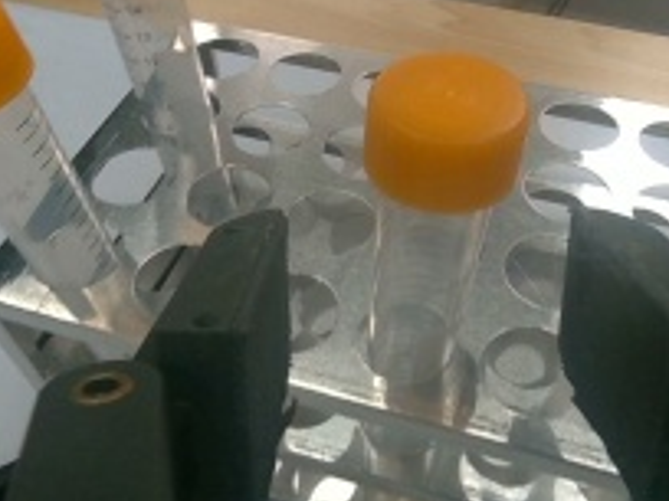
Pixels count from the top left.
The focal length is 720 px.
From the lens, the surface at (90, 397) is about 7.1cm away.
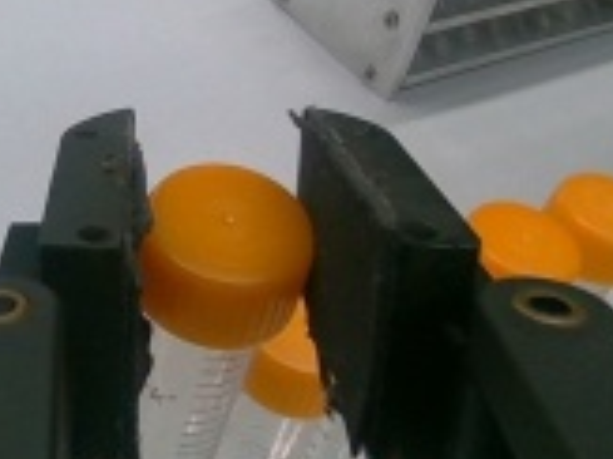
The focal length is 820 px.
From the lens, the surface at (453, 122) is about 39.6cm away.
